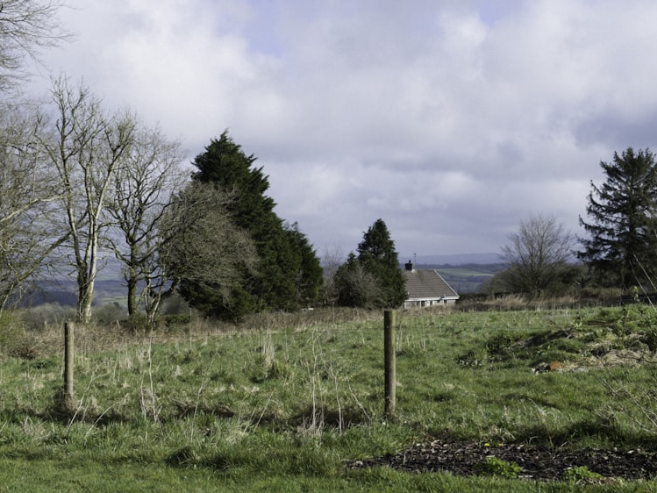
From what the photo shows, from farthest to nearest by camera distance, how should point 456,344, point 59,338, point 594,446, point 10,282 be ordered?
1. point 10,282
2. point 59,338
3. point 456,344
4. point 594,446

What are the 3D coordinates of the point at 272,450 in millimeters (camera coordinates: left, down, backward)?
(550, 2014, -5523)

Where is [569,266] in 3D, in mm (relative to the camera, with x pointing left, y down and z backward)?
(-18886, 1548, -42497)

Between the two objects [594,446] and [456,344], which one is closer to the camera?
[594,446]

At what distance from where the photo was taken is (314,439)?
5.85m

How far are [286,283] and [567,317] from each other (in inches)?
848

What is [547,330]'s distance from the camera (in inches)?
489

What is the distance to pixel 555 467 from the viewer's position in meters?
4.86

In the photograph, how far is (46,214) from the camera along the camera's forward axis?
24277mm

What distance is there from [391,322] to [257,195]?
28141mm

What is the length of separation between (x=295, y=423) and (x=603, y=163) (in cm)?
3861

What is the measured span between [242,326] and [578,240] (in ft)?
87.2

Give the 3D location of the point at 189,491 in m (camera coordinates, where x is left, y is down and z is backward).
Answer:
(1.16, 2.07, -4.76)

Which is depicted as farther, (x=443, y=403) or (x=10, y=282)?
(x=10, y=282)

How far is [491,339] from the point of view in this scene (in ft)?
42.2

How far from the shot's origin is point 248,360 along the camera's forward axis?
1208 cm

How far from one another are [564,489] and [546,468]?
0.68 meters

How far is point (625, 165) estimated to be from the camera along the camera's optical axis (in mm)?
37337

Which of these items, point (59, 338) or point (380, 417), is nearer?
point (380, 417)

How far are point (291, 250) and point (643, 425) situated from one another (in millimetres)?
31624

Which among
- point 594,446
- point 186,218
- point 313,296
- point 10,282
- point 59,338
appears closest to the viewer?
point 594,446

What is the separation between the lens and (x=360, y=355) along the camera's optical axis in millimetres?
12726

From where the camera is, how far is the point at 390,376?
23.6 feet
